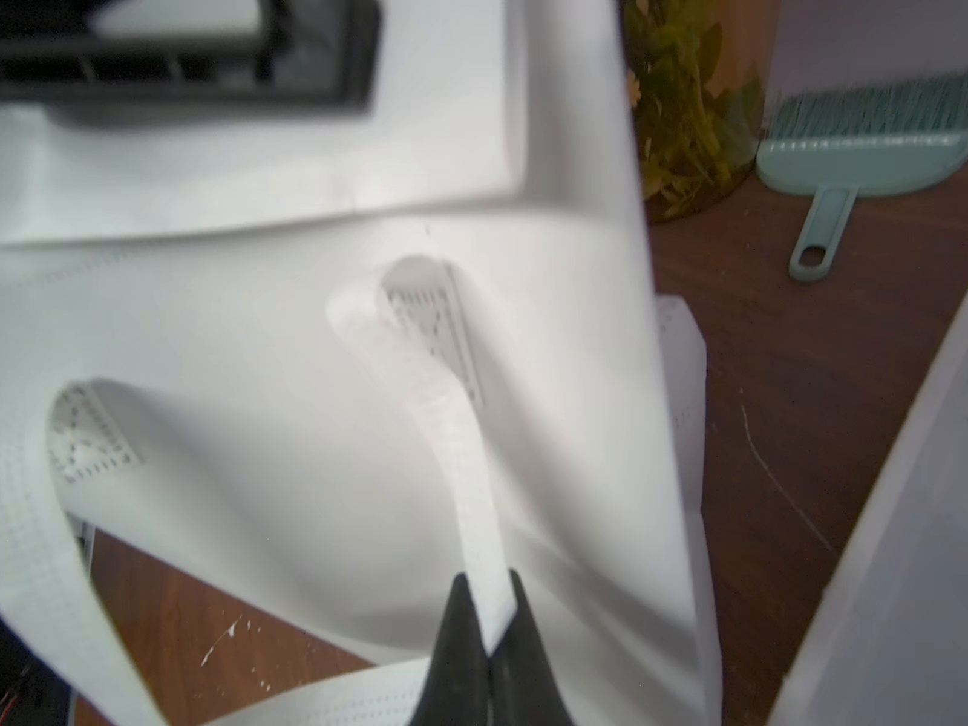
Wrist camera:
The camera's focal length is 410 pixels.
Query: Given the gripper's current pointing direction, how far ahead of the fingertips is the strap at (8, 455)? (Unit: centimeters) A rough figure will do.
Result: 1 cm
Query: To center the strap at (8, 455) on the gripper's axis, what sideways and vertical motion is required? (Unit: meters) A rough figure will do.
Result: 0.10 m left / 0.03 m up
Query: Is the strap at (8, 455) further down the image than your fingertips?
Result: no
